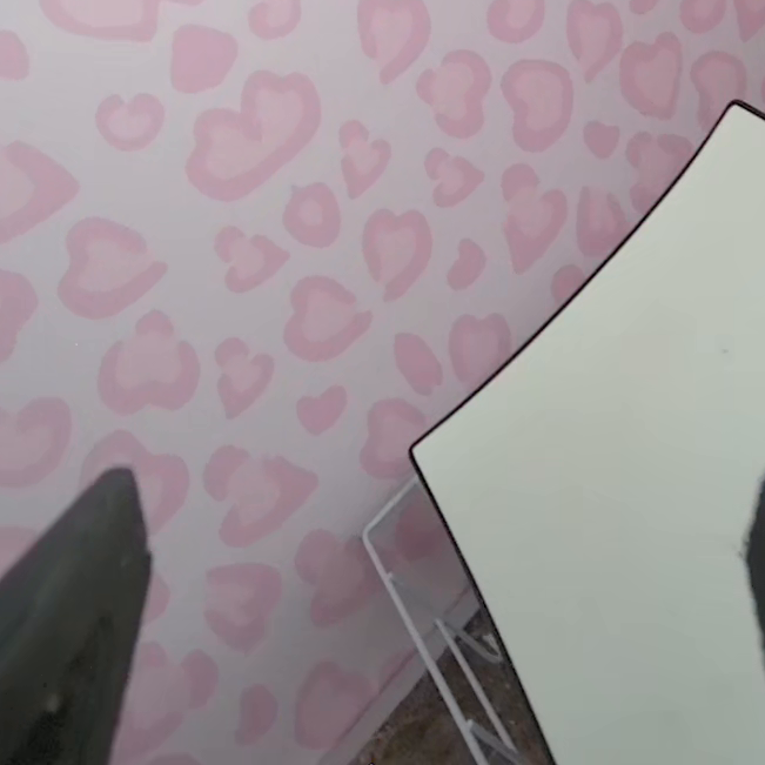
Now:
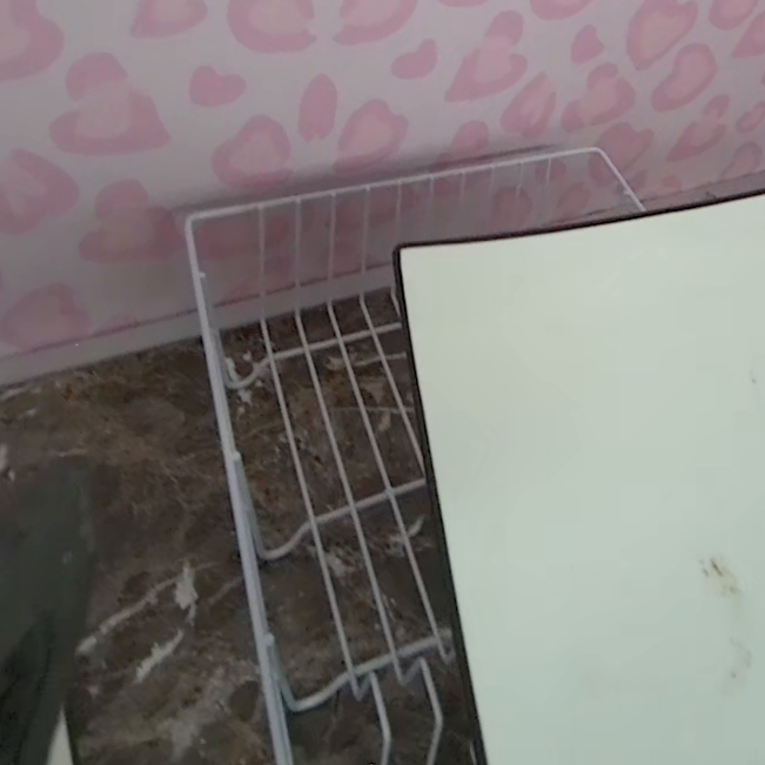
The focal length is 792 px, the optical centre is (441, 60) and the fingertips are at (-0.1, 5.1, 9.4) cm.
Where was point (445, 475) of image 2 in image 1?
[503, 630]
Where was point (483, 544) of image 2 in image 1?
[549, 663]
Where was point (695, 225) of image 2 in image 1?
[634, 253]
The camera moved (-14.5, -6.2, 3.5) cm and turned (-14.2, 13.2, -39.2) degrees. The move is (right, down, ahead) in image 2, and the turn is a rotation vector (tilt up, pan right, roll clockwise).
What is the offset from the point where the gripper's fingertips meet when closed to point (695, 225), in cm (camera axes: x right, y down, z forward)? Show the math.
Same point in image 1: (634, 253)
Lens distortion: small
With the camera's turn undone = (634, 253) rotated by (14.2, -13.2, 39.2) degrees = (364, 80)
Disparity in x = 364 − 695 = -331 px
Pixels from centre = 364 − 441 = -77 px
Depth = (focal length × move right − pixels from centre × move ahead) / disparity = (792 × (-14.5) − (-77) × 3.5) / (-331) = (-11484 − (-269.5)) / (-331) = -11214.5 / (-331) = 33.9 cm
Right of the camera ≈ 10.9 cm
Down from the camera ≈ 6.6 cm
Offset = (right, down, depth) − fingertips = (10.9, 6.6, 33.9) − (-0.1, 5.1, 9.4) = (11.0, 1.5, 24.5) cm
Is that point where the fingertips would close? no
